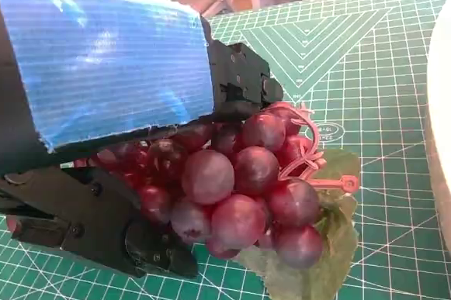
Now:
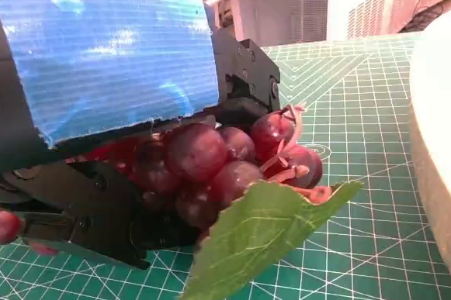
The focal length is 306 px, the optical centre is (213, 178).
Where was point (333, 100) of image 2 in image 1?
[347, 69]
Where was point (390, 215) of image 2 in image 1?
[404, 201]
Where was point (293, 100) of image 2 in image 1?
[305, 71]
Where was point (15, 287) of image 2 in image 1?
[50, 279]
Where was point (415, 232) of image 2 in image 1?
[428, 219]
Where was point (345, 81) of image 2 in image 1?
[362, 44]
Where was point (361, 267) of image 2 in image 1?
[372, 256]
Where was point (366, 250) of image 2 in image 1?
[377, 239]
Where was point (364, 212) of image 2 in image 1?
[377, 198]
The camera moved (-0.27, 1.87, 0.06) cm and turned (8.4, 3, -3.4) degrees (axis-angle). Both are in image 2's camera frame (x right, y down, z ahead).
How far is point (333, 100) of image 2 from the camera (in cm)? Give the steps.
In image 1: (347, 69)
Lens distortion: small
Without the rotation = (347, 69) rotated by (-8.4, -3, 3.4) degrees = (328, 126)
Disparity in y = 126 − 100 = 26 px
Pixels from centre = 126 − 178 = -52 px
Depth = (focal length × move down − pixels from centre × move ahead) ÷ disparity = (306 × 1.87 − (-52) × 0.06) ÷ 26 = (572.22 − (-3.12)) ÷ 26 = 575.34 ÷ 26 = 22.1 cm
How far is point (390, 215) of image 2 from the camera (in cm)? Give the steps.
In image 1: (404, 201)
Lens distortion: small
Without the rotation = (404, 201) rotated by (-8.4, -3, 3.4) degrees = (384, 256)
Disparity in y = 256 − 215 = 41 px
Pixels from centre = 256 − 178 = 78 px
Depth = (focal length × move down − pixels from centre × move ahead) ÷ disparity = (306 × 1.87 − 78 × 0.06) ÷ 41 = (572.22 − 4.68) ÷ 41 = 567.54 ÷ 41 = 13.8 cm
